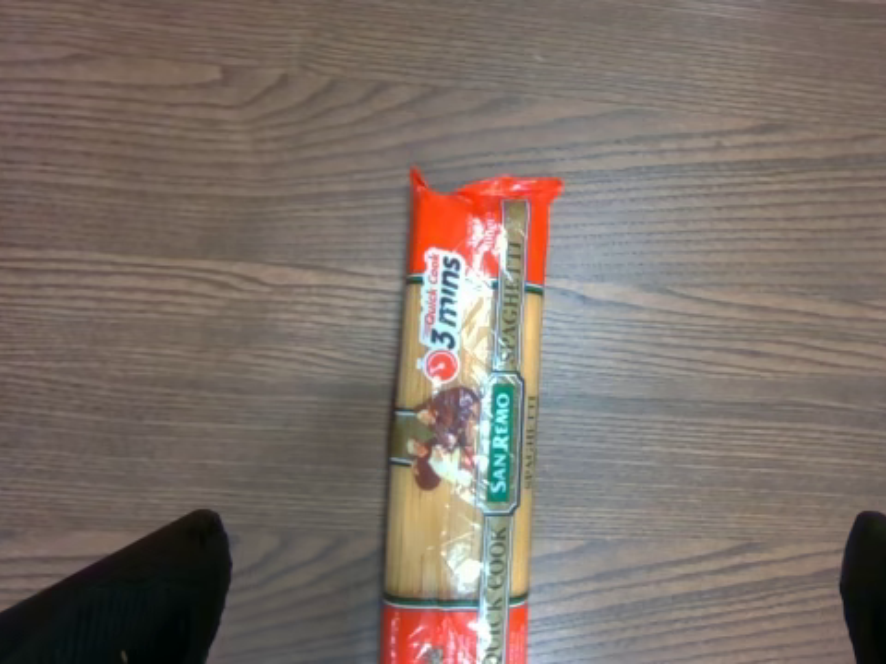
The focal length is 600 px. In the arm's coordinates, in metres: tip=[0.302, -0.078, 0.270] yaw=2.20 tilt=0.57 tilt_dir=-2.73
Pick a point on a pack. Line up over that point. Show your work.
Pack: pixel (471, 425)
Where the gripper would land: (463, 435)
Offset right in the image ≈ 0.004 m
Offset up in the image ≈ 0.006 m
Image right, in the arm's axes = (cos(yaw), sin(yaw)) = (cos(2.20), sin(2.20)) = (-0.589, 0.808)
Image up, in the arm's axes = (-sin(yaw), cos(yaw)) = (-0.808, -0.589)
Move = offset right × image right + offset up × image up = 0.004 × (-0.589, 0.808) + 0.006 × (-0.808, -0.589) = (-0.007, 0.000) m
New position = tip + move = (0.302, -0.078) + (-0.007, 0.000) = (0.295, -0.078) m
Length of the move = √((-0.007)² + 0.000²) = 0.007 m
Lined up before the move (within 0.02 m)? 0.007 < 0.02, so yes
